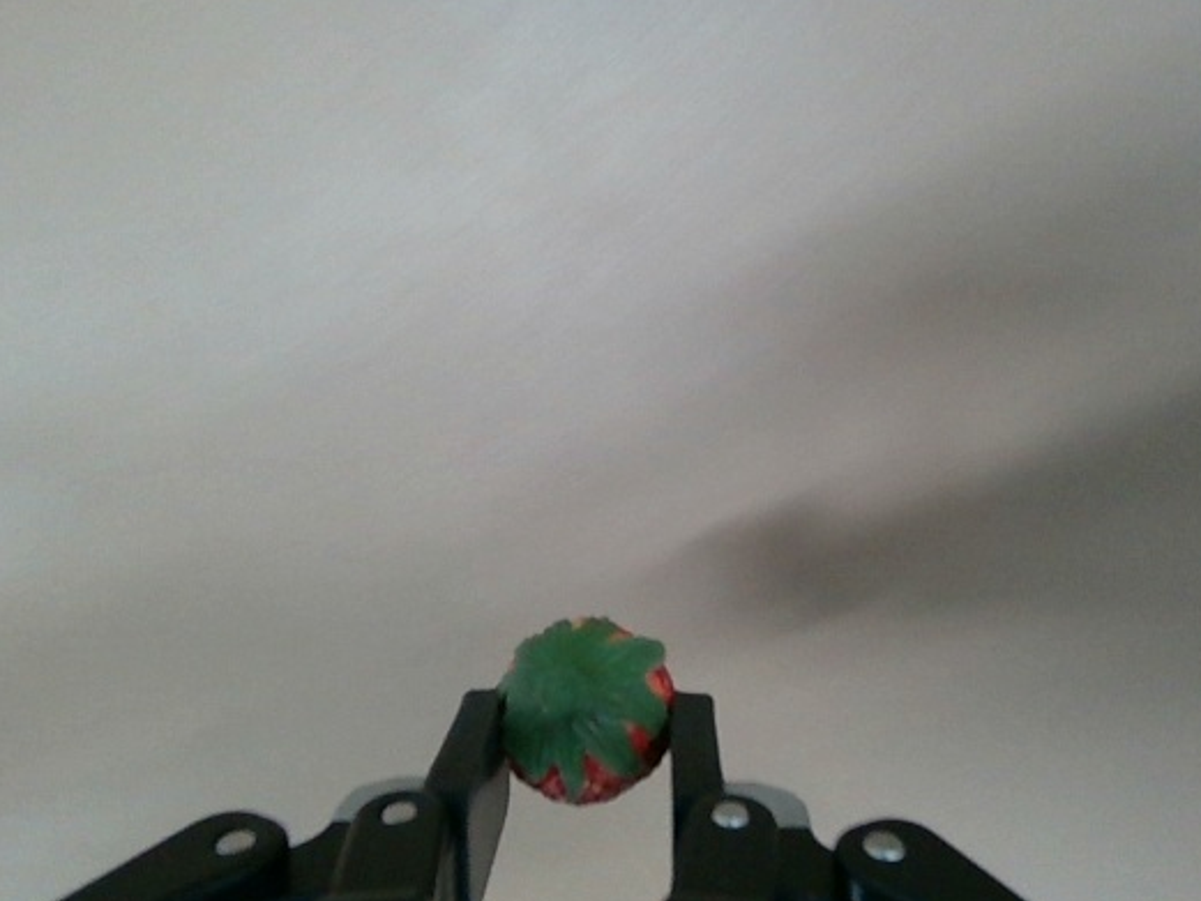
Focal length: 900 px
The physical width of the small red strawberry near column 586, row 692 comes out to 28 millimetres.
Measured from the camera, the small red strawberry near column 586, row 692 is 148 millimetres away.
